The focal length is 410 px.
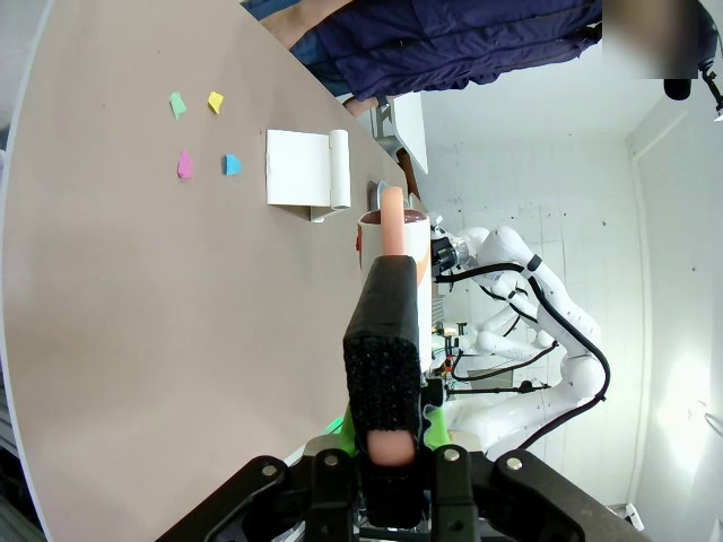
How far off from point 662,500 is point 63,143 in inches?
170.76

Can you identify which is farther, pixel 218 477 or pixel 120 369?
pixel 218 477

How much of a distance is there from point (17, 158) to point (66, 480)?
22.3cm

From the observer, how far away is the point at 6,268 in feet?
0.622

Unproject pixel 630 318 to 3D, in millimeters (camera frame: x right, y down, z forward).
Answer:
(2623, 408, 3397)

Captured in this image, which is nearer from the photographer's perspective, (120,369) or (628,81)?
(120,369)

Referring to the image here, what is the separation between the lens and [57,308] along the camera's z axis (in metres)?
0.228

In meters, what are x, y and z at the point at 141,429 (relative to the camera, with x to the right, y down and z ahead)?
(-0.183, 0.127, 0.291)

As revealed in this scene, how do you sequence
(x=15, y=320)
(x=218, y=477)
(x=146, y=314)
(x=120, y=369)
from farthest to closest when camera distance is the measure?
(x=218, y=477)
(x=146, y=314)
(x=120, y=369)
(x=15, y=320)

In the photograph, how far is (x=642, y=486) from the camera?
306.5 centimetres

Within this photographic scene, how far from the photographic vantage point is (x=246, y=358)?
1.475ft

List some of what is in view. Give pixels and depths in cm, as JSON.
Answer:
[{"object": "black sponge", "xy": [384, 340], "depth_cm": 9.0}]

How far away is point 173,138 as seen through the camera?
0.346 metres

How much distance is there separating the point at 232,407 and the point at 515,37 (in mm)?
792

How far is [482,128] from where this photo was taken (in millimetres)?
3729

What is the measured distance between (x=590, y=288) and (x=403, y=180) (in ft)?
10.257

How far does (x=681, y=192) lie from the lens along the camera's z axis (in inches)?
99.15

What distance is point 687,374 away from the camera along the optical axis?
2.506 metres
